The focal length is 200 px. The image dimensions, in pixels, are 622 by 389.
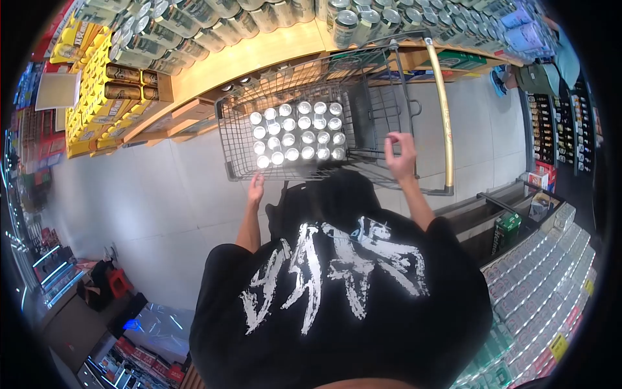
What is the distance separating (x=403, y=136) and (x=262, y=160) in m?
0.589

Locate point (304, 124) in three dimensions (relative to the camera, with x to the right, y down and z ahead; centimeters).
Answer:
(0.0, -28.7, 79.2)

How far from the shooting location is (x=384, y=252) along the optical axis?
312 mm

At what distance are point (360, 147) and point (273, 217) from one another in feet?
1.462

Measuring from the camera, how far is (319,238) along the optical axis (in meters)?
0.338

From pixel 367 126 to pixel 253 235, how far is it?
21.83 inches

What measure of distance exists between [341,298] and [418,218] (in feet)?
1.019

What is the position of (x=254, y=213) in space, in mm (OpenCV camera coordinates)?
(-156, 64, 600)

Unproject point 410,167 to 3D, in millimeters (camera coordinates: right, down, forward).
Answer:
(269, -66, 449)

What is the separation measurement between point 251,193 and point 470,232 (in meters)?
1.376

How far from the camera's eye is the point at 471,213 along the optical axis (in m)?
1.187

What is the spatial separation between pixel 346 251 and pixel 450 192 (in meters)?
0.416

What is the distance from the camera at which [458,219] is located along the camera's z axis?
119.3cm

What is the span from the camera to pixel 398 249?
297 mm

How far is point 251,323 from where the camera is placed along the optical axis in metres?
0.223

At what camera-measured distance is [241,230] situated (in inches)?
20.50

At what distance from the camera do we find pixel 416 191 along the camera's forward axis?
44.8 centimetres

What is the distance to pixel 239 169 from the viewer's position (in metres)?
0.893
